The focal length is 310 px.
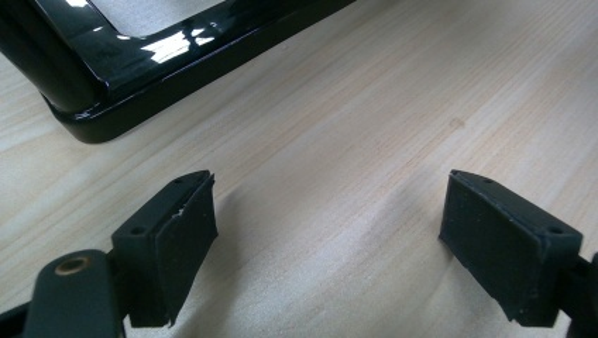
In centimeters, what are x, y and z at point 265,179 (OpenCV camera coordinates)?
(-1.2, 0.4, 11.2)

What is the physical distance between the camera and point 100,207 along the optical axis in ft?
0.349

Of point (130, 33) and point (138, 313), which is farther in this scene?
point (130, 33)

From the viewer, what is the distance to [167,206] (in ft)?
0.230

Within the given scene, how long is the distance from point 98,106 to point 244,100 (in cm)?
5.4

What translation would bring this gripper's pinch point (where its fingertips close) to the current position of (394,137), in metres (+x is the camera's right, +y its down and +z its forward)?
(0.028, -0.020, 0.008)

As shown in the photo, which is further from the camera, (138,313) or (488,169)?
(488,169)

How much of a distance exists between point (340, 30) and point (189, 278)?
132 mm

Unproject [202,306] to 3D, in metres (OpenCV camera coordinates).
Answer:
(-0.029, 0.041, 0.092)

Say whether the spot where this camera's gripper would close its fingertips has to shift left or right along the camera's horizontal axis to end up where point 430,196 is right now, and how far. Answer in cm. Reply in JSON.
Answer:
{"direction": "right", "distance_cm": 3.8}

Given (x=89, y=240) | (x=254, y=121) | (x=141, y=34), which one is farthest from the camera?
(x=141, y=34)

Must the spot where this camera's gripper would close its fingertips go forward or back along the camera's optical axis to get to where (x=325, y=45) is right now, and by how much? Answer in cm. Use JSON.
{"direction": "forward", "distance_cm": 3.3}

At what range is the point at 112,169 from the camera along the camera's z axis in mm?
114

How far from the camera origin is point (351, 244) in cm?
10.1

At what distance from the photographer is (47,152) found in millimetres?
117

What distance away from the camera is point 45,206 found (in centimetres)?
10.7

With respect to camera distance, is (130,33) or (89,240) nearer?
(89,240)

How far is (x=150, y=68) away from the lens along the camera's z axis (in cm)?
12.1

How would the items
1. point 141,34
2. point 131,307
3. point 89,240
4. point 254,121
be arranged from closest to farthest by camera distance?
1. point 131,307
2. point 89,240
3. point 254,121
4. point 141,34

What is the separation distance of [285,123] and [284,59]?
37mm

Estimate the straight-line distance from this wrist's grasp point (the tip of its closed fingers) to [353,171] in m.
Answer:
0.013

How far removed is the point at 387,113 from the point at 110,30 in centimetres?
12.5

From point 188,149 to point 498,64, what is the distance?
144mm

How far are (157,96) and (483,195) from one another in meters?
0.116

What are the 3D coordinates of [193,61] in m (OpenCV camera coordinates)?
(-0.043, -0.044, 0.124)

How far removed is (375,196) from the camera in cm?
11.0

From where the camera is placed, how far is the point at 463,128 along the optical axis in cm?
12.4
